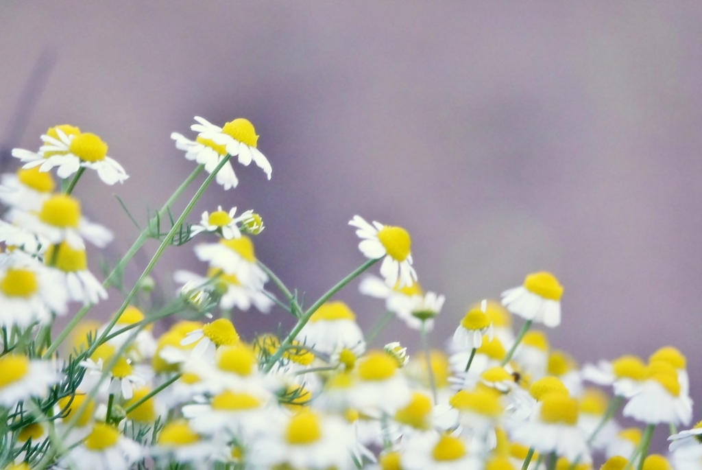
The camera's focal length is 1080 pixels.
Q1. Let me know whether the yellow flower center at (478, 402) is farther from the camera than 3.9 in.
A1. Yes.

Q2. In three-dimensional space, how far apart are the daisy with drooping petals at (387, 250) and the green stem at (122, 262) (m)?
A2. approx 0.052 m

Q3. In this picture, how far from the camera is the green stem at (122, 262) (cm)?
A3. 20.2 cm from the camera.

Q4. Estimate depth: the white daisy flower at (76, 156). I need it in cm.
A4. I'd say 21.1 cm.

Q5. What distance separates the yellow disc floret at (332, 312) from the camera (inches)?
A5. It's roughly 9.1 in from the lens.

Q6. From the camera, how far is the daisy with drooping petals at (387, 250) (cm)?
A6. Close to 21.6 cm.

